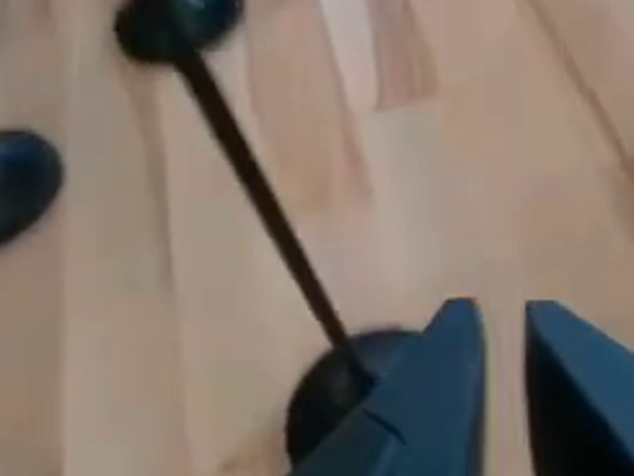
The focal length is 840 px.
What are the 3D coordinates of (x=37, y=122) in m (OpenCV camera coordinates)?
(-0.134, -0.057, 0.432)

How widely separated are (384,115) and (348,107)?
1.9 centimetres

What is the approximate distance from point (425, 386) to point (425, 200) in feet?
0.88

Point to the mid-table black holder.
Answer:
[348, 384]

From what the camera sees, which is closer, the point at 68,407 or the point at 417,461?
the point at 417,461

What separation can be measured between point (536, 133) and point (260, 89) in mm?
136

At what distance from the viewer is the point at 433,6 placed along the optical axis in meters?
0.41

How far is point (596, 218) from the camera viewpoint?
318 mm

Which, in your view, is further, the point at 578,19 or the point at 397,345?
the point at 578,19

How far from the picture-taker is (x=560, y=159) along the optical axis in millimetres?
338

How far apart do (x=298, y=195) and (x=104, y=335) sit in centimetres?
9.5

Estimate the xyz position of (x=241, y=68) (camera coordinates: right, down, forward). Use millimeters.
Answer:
(-35, -83, 418)

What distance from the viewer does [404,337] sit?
12.10 inches

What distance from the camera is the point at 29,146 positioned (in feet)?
1.34

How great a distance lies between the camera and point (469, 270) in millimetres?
319

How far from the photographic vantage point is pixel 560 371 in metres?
0.08

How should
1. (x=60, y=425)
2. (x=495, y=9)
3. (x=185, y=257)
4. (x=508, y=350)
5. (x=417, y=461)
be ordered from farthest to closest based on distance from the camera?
(x=495, y=9) → (x=185, y=257) → (x=60, y=425) → (x=508, y=350) → (x=417, y=461)

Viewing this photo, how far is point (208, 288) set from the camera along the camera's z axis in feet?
1.14
